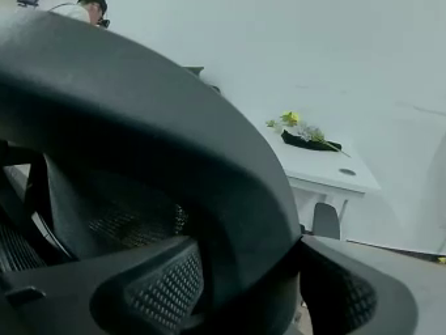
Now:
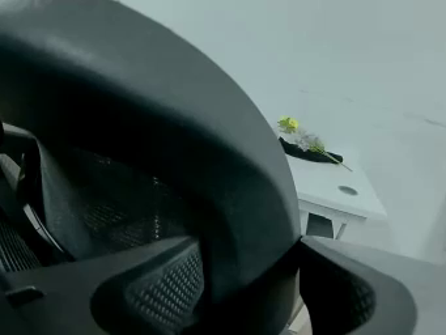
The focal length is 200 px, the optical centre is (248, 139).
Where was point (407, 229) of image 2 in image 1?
[404, 208]
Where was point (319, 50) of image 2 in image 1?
[313, 49]
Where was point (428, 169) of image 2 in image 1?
[419, 151]
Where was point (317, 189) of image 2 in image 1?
[319, 171]
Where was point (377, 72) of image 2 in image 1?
[367, 66]
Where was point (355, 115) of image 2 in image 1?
[349, 106]
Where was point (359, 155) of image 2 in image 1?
[355, 142]
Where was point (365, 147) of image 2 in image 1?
[360, 134]
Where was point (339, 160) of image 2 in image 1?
[338, 147]
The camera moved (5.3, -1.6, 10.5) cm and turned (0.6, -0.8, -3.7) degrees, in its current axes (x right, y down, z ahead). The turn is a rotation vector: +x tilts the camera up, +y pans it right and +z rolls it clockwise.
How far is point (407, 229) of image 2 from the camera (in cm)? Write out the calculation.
In image 1: (404, 208)
Lens distortion: too large to triangulate
Estimated depth: about 102.1 cm
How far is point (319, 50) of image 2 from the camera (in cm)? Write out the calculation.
In image 1: (313, 49)
Lens distortion: too large to triangulate
Estimated depth: about 104.4 cm
